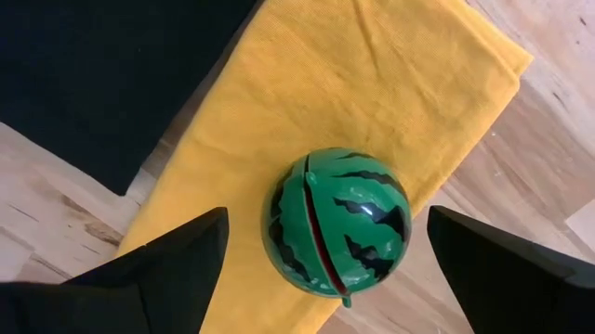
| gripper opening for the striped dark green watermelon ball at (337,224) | 5.4 centimetres. |
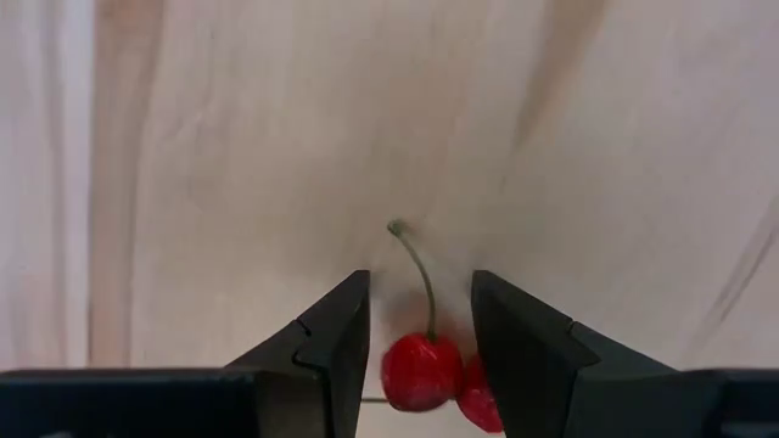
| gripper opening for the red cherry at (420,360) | 2.2 centimetres. |
